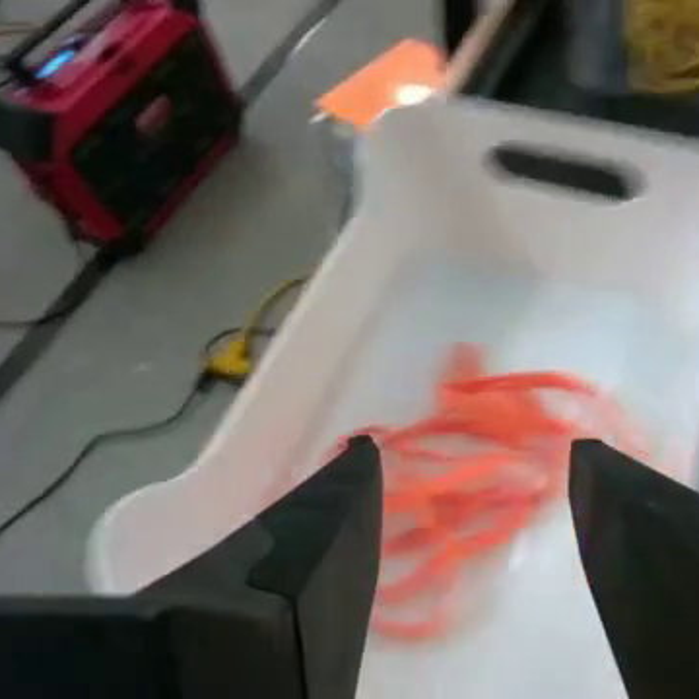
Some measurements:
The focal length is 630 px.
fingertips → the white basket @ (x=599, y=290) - 169 mm.
